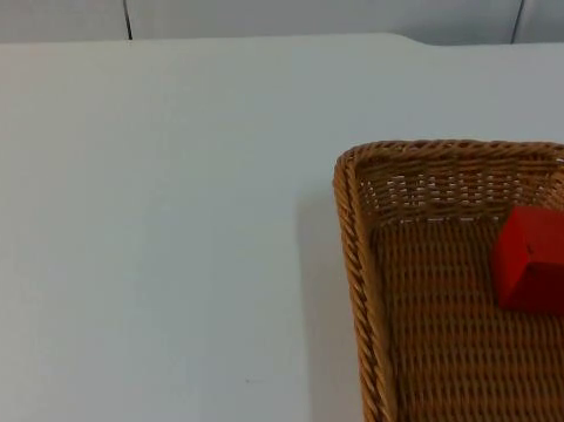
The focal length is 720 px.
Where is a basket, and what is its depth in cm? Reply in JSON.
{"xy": [478, 341], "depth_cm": 47.9}
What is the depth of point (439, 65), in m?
0.717
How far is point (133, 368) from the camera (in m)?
0.478
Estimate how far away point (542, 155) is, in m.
0.532
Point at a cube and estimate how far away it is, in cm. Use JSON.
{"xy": [546, 259], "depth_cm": 45.6}
